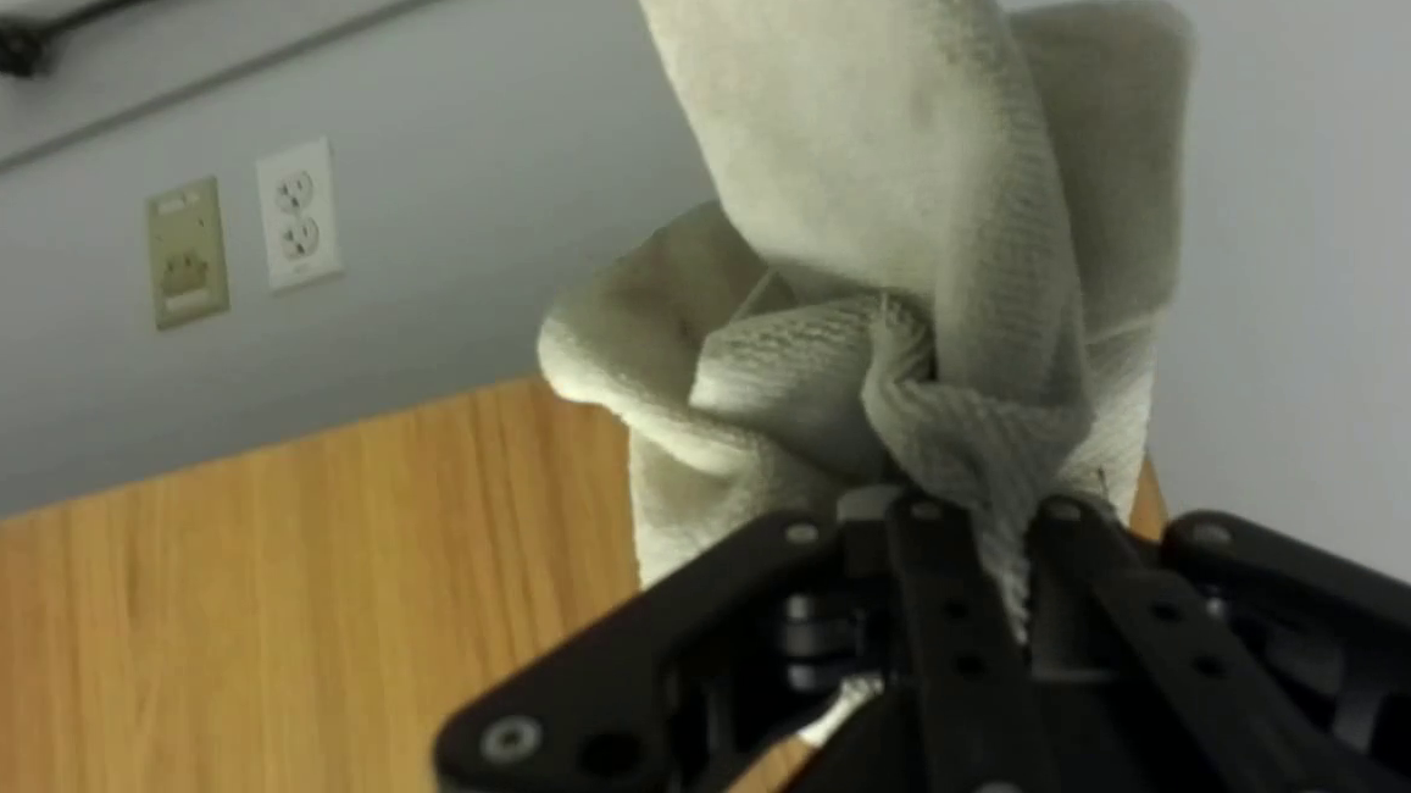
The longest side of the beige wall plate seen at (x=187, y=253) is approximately 11.8 cm.
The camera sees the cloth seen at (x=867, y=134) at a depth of 14.9 cm.
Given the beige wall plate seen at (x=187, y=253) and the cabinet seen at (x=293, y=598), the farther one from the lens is the beige wall plate.
